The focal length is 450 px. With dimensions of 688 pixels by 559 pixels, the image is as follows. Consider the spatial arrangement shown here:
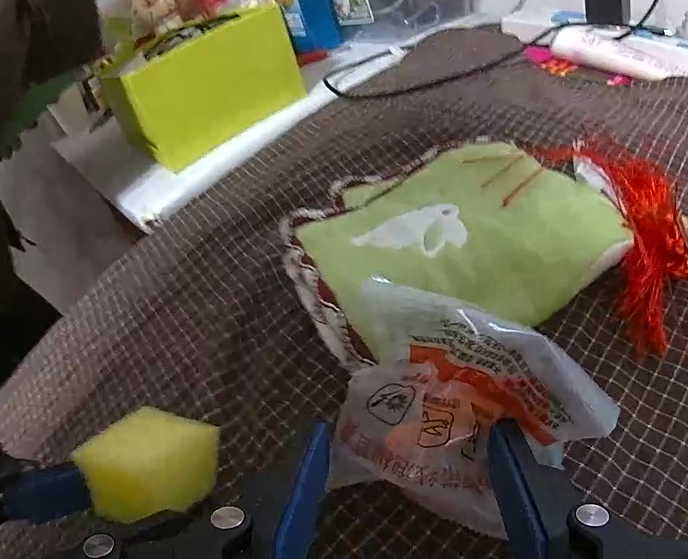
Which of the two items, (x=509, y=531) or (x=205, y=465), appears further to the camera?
(x=205, y=465)

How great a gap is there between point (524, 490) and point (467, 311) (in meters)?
0.048

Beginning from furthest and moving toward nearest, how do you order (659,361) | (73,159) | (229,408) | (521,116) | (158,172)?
(73,159)
(158,172)
(521,116)
(229,408)
(659,361)

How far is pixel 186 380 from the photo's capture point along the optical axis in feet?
0.603

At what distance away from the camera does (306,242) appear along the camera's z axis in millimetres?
176

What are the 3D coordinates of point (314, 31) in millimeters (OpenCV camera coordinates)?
(-43, -293, 472)

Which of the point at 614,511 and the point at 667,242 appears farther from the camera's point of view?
the point at 667,242

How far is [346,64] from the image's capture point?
43.8cm

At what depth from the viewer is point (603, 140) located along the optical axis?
0.668ft

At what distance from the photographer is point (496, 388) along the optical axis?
0.107 meters

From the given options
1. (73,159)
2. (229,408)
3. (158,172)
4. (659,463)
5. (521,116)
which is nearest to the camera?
(659,463)

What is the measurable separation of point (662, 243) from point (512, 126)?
0.126 metres

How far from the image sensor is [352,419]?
0.118m

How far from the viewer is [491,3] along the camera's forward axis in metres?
0.499

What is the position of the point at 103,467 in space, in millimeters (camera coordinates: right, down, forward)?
(-74, 54, 112)

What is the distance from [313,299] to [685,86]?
0.292 m

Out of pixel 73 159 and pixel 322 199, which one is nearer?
pixel 322 199

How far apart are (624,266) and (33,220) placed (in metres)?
1.075

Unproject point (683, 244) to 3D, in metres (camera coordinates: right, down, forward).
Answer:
(0.129, -0.017, 0.136)

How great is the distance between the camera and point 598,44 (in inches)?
11.49

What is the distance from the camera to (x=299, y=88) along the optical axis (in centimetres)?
38.7

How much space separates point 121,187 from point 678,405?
451 millimetres

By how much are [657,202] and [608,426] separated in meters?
0.107
